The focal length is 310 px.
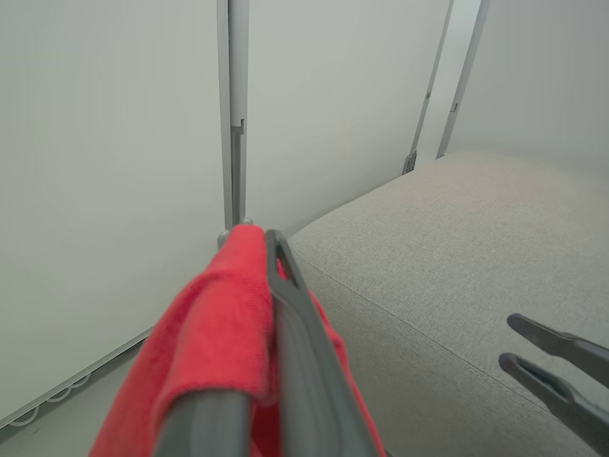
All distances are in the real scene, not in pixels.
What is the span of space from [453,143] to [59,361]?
1621 mm

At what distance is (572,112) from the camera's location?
3.653 ft

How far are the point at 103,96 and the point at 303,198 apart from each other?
646 millimetres

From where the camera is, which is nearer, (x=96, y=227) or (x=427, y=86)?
(x=96, y=227)

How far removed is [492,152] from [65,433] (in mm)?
1373

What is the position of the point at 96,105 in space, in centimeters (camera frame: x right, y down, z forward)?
(-31.0, -18.5, 42.5)

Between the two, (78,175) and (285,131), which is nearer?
(78,175)

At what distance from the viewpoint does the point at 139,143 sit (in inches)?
19.72

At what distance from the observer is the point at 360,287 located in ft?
1.572

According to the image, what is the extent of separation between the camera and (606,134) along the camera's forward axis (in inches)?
42.01

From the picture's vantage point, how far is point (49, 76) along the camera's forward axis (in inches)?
14.39

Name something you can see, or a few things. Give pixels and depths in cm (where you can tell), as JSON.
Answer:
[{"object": "held cloth", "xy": [226, 317]}, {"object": "seat", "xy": [467, 254], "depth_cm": 52.5}]

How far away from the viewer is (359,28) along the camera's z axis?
0.867 m

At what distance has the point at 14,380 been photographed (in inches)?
18.57

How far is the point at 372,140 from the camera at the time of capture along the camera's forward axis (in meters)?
1.213

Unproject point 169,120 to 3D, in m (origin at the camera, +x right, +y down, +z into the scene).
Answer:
(-0.241, -0.194, 0.529)

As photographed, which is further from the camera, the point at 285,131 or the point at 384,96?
the point at 384,96

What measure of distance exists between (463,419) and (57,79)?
67.1 cm
